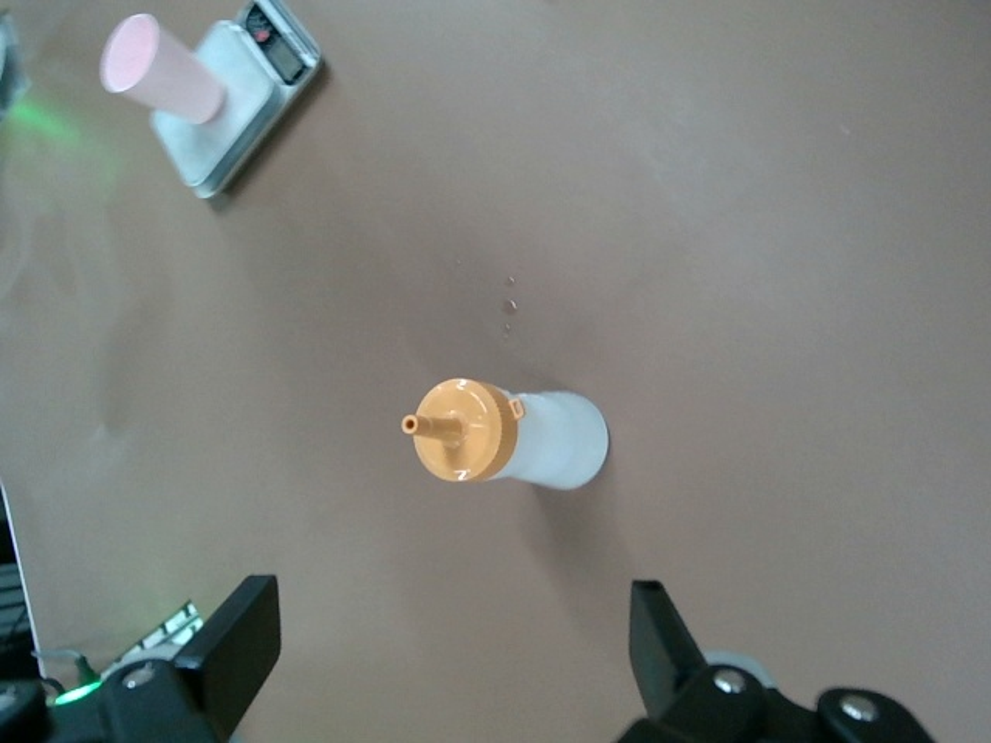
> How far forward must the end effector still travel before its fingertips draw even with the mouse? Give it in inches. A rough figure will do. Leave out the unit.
not in this picture
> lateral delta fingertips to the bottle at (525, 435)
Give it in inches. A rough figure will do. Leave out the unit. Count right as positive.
+1
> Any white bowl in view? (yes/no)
no
